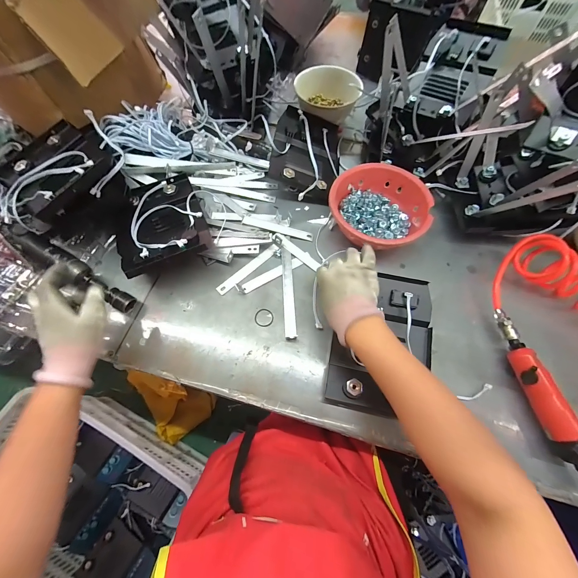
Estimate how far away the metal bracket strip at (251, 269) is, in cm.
47.9
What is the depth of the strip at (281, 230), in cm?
50.9
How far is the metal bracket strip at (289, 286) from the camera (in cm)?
46.4
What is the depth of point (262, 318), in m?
0.440
